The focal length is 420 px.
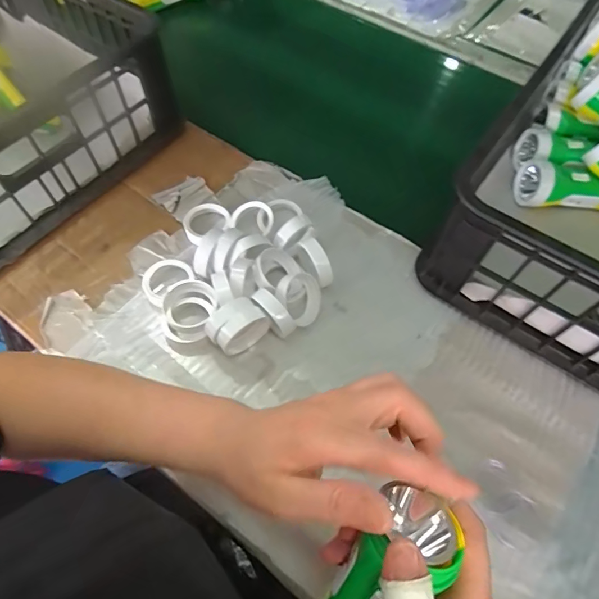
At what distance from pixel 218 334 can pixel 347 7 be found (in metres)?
0.71

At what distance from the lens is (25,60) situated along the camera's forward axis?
0.71 meters

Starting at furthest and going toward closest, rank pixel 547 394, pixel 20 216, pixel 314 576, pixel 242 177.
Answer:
pixel 242 177, pixel 20 216, pixel 547 394, pixel 314 576

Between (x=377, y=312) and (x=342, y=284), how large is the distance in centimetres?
4.8

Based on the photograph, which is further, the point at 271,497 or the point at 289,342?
the point at 289,342

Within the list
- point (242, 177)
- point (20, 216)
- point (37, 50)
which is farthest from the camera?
point (37, 50)

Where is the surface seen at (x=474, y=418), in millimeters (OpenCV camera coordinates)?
(162, 110, 387)

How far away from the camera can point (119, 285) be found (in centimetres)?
44.7

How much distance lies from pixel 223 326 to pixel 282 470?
175mm

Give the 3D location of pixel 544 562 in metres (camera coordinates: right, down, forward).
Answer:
(0.196, 0.210, 0.334)

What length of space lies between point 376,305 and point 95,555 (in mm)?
327

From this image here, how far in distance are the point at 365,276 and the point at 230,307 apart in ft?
0.52

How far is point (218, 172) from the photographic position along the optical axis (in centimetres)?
53.8

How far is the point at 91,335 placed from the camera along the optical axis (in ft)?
1.36

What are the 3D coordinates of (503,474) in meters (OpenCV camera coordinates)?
(0.177, 0.152, 0.364)

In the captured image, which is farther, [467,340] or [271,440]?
[467,340]

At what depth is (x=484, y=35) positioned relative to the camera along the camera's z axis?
739 millimetres

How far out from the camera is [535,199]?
0.49 metres

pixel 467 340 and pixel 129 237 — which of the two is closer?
pixel 467 340

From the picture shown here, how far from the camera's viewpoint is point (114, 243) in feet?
1.56

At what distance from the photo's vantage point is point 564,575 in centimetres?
33.1

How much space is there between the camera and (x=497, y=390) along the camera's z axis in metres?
0.40

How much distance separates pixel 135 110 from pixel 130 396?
1.194ft
